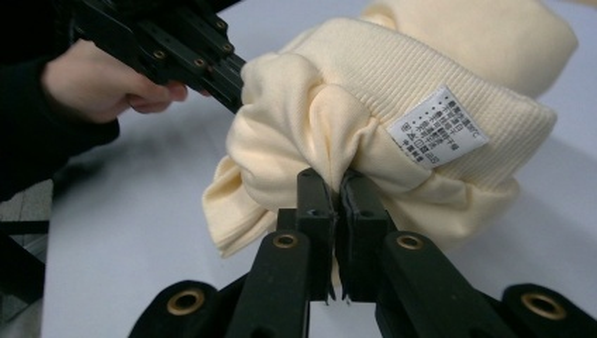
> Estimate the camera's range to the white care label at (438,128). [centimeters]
7.9 cm.
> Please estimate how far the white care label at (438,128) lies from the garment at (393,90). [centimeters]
1.6 cm.
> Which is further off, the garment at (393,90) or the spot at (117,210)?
The spot at (117,210).
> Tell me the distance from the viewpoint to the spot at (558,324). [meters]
0.050 m.
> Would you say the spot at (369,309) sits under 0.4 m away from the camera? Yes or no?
Yes.
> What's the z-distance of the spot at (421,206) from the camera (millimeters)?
95 mm.
